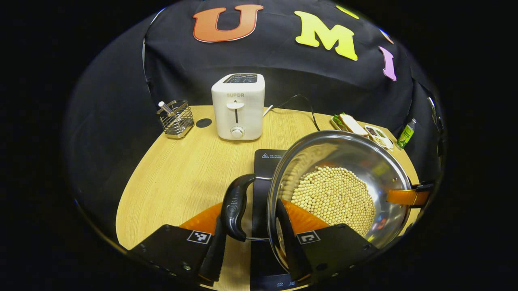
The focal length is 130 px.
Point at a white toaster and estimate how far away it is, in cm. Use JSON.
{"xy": [238, 90], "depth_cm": 22.4}
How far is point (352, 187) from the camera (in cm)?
17.8
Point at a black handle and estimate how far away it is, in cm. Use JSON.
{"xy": [234, 200], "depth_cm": 10.8}
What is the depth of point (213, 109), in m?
0.44
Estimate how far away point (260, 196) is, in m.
0.18
